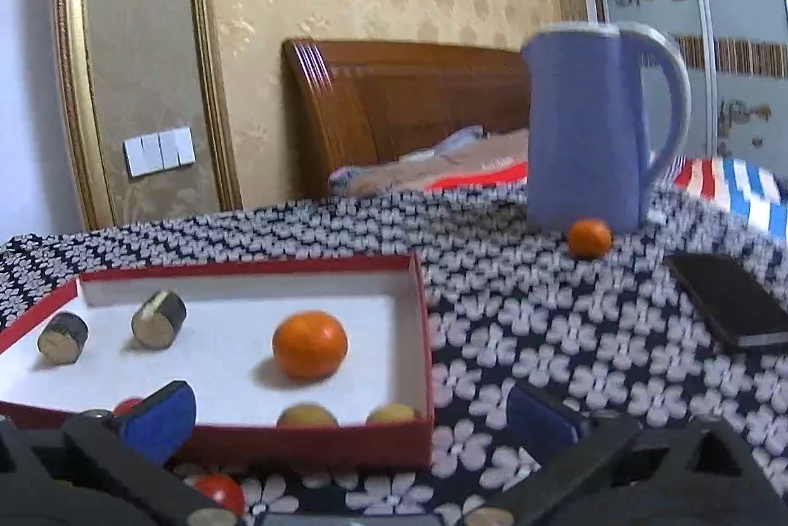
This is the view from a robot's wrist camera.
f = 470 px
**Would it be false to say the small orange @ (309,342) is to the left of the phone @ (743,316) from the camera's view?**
No

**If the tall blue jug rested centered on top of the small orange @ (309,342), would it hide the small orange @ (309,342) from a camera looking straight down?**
Yes

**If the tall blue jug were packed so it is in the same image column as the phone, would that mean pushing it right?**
Yes

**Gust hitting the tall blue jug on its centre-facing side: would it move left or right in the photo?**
Right

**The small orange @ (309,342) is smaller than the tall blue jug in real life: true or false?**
True

